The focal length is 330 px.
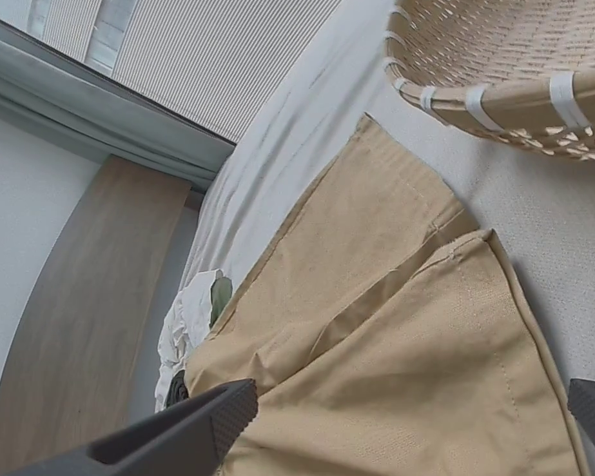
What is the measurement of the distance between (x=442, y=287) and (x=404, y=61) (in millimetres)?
130

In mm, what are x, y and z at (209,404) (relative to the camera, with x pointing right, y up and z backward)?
(-23, -39, -79)

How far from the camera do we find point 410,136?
26.4cm

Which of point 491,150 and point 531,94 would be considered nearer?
point 531,94

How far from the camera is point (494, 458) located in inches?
4.51

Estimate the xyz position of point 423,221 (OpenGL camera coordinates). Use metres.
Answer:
(0.080, 0.010, -0.204)

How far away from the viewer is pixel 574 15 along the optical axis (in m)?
0.13

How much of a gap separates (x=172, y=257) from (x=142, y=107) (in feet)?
1.96

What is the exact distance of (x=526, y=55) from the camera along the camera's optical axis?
0.521ft

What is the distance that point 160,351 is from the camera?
0.71 metres

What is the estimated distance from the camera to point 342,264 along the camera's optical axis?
0.968ft

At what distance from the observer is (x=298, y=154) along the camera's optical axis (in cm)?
52.7

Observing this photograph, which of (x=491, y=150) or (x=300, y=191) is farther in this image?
(x=300, y=191)

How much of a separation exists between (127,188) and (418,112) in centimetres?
138.9

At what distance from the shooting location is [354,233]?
0.960 ft

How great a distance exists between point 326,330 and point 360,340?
31mm

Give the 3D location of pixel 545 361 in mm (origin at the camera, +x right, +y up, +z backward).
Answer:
(94, -52, -104)

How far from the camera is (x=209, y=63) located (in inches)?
47.52

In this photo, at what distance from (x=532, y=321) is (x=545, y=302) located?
14 mm

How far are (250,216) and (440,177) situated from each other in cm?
49.1

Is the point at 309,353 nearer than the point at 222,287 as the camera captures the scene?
Yes

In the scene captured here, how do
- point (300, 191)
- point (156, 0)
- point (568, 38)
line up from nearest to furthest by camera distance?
point (568, 38), point (300, 191), point (156, 0)

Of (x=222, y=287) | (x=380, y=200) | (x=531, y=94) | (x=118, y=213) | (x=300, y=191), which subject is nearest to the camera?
(x=531, y=94)
